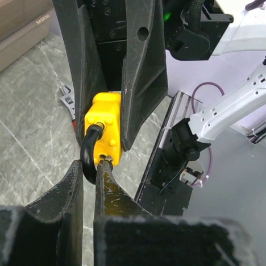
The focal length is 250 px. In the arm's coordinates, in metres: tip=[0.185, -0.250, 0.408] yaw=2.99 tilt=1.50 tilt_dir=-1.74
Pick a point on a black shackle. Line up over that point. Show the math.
Black shackle: pixel (87, 153)
Where the gripper would land: (42, 261)
Gap right in the image ≈ -0.006 m, after correcting for the viewing angle (in raw pixels, the point is right of the landing spot)
Gap up in the image ≈ 0.004 m
Image right, in the arm's axes = (cos(yaw), sin(yaw)) = (cos(2.99), sin(2.99)) = (-0.989, 0.151)
Image up, in the arm's axes = (-sin(yaw), cos(yaw)) = (-0.151, -0.989)
Move = gap right · image right + gap up · image up = -0.006 · (-0.989, 0.151) + 0.004 · (-0.151, -0.989) = (0.005, -0.005) m
New position = tip + move = (0.185, -0.250) + (0.005, -0.005) = (0.190, -0.255) m
Length of the move = √(0.005² + (-0.005)²) = 0.007 m
Lined up already (within 0.02 m)? 0.007 < 0.02, so yes
